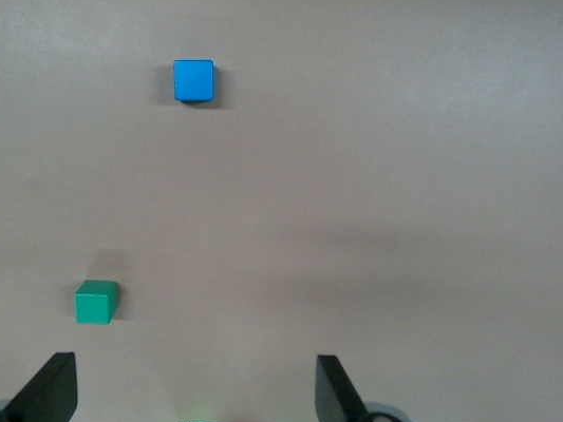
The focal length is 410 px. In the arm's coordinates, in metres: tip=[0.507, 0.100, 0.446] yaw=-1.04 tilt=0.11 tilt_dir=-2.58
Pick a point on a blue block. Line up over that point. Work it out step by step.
Blue block: at (193, 75)
Where the gripper would land: (215, 189)
Error right in the image ~ -0.024 m
Error up in the image ~ 0.156 m
Image right, in the arm's axes = (cos(yaw), sin(yaw)) = (cos(-1.04), sin(-1.04)) = (0.506, -0.862)
Image up, in the arm's axes = (-sin(yaw), cos(yaw)) = (0.862, 0.506)
Move = error right * image right + error up * image up = -0.024 * (0.506, -0.862) + 0.156 * (0.862, 0.506) = (0.122, 0.100) m
Target = tip + move = (0.507, 0.100) + (0.122, 0.100) = (0.629, 0.200) m
Length of the move = sqrt(0.122**2 + 0.100**2) = 0.158 m
Lined up before moving (within 0.02 m)? 0.158 >= 0.02, so no
